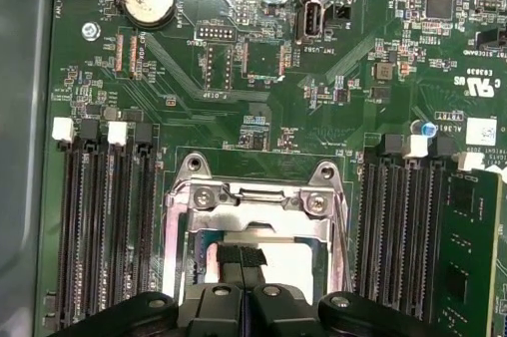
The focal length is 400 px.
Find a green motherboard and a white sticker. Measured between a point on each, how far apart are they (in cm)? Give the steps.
Green motherboard: at (269, 60), depth ~ 16.9 cm
White sticker: at (480, 128), depth ~ 17.1 cm
Offset across the image ~ 9.7 cm
Depth offset = 17.1 - 16.9 = 0.2 cm
Total distance = sqrt(offset across the image**2 + depth offset**2) = sqrt(9.7**2 + 0.2**2) = 9.7 cm
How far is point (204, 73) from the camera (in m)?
0.168
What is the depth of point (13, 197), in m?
0.148
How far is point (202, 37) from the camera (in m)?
0.168
